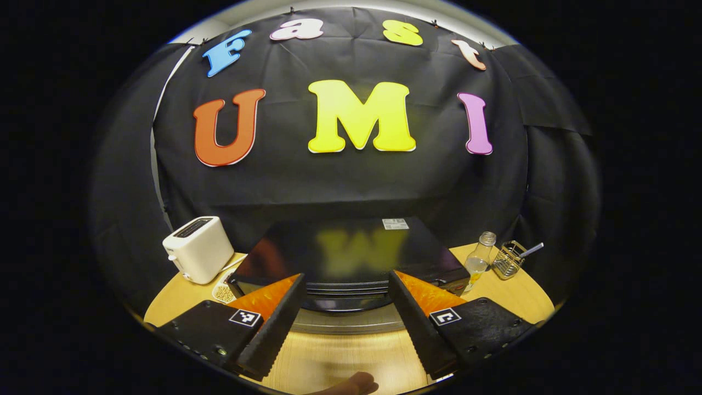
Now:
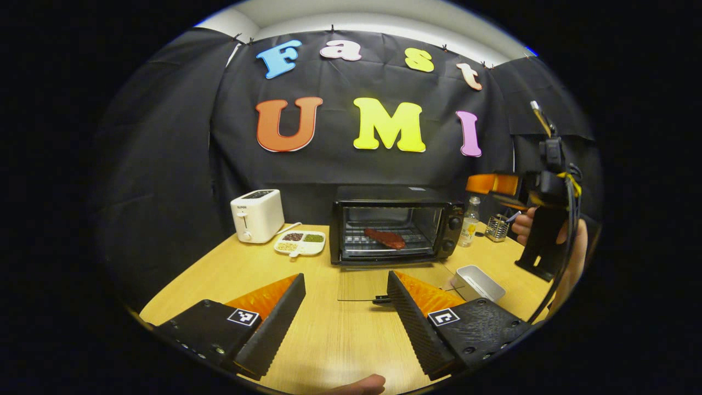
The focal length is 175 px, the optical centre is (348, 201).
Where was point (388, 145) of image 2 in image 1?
[359, 144]
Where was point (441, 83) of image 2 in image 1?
[434, 58]
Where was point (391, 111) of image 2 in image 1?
[364, 94]
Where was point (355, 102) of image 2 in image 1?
[311, 87]
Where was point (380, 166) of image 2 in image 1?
[348, 176]
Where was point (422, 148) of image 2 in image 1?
[411, 145]
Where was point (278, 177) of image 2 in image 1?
[221, 198]
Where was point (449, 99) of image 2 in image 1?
[447, 78]
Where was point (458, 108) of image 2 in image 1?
[459, 90]
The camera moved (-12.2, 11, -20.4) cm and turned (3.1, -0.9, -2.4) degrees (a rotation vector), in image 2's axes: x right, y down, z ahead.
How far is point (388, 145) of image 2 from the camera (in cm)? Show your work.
Same point in image 1: (359, 144)
Lens distortion: too large to triangulate
Depth ≈ 69.3 cm
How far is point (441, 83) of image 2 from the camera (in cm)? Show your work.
Same point in image 1: (434, 58)
Lens distortion: too large to triangulate
Depth ≈ 62.0 cm
